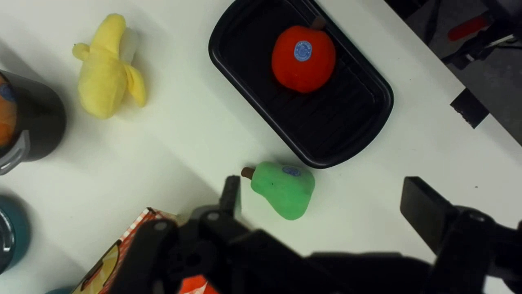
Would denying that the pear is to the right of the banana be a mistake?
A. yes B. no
A
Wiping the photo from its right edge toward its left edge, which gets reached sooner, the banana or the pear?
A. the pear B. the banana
A
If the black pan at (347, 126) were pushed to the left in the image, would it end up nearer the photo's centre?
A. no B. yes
B
